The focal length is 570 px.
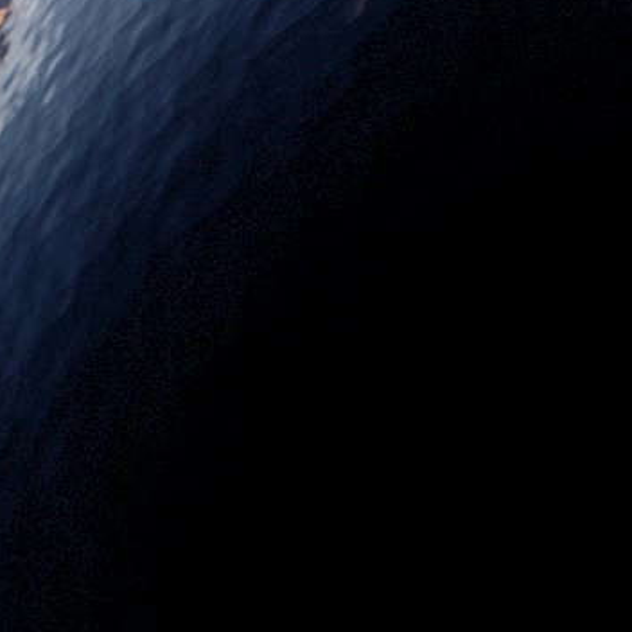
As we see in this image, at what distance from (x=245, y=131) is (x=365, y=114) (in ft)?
36.0

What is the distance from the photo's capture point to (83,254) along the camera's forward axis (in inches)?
1956

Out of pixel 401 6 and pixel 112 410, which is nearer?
pixel 112 410

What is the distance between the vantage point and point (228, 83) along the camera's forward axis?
50612mm

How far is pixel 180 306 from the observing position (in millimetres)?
39214

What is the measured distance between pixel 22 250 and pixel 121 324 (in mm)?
23134

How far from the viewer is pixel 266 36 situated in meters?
51.0

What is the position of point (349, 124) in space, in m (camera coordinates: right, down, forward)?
(1.86, -12.61, 39.43)

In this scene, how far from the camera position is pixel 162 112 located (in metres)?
54.7

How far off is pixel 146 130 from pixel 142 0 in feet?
92.9

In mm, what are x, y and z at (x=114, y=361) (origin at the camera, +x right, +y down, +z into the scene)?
(-14830, 3316, 39971)

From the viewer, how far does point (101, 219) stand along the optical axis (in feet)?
167

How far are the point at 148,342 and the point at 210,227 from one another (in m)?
9.62

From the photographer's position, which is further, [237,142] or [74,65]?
[74,65]

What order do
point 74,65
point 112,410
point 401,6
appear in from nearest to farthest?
point 112,410 → point 401,6 → point 74,65

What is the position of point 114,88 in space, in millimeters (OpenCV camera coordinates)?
(-23195, -25638, 63875)

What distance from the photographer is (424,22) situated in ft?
133

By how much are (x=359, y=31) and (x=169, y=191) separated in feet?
61.4

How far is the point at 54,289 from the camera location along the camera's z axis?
49.4 metres

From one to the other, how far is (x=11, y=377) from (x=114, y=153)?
24448 mm

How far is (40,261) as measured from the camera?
53545 mm

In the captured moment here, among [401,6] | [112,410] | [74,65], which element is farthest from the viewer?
[74,65]
